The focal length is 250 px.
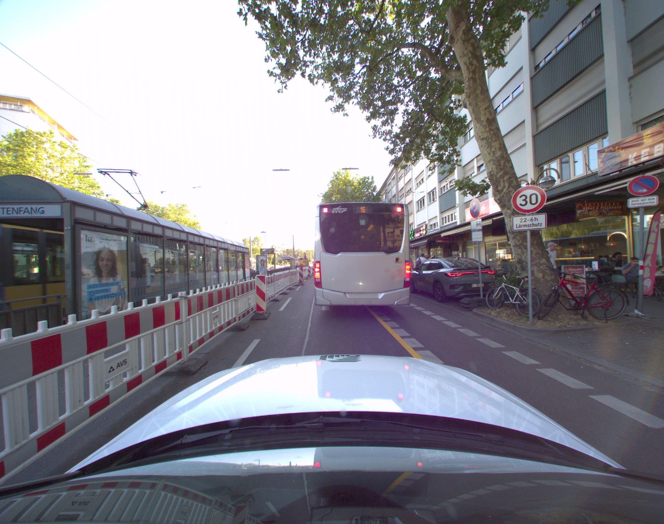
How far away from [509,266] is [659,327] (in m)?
2.68

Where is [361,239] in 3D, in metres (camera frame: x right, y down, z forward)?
(0.63, -0.52, 6.40)

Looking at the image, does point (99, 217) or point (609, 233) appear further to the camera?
point (609, 233)

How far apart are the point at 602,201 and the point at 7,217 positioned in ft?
51.1

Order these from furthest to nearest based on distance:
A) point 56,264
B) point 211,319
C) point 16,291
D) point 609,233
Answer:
point 609,233 > point 56,264 > point 16,291 > point 211,319

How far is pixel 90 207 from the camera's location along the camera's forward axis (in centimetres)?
490

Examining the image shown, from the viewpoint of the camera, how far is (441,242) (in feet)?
75.6

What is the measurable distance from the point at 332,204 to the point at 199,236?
6.05 m

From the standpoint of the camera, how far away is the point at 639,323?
4885mm

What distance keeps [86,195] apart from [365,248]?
246 inches

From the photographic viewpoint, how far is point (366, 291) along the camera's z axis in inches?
250

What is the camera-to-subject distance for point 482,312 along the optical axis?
658 cm

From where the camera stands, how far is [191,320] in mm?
3824

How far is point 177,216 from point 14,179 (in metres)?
68.4

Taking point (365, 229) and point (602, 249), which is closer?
point (365, 229)

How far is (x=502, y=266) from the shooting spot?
284 inches

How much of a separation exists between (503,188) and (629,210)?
669 centimetres

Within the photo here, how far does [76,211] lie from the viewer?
4.66m

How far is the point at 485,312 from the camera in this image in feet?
21.5

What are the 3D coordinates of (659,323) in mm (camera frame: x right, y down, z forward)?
(6260, 1199, 4826)

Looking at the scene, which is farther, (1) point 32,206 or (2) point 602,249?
(2) point 602,249

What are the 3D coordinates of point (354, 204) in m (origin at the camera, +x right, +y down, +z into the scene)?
(0.47, -1.44, 6.44)

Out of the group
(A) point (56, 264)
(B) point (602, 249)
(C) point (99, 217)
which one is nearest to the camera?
(C) point (99, 217)
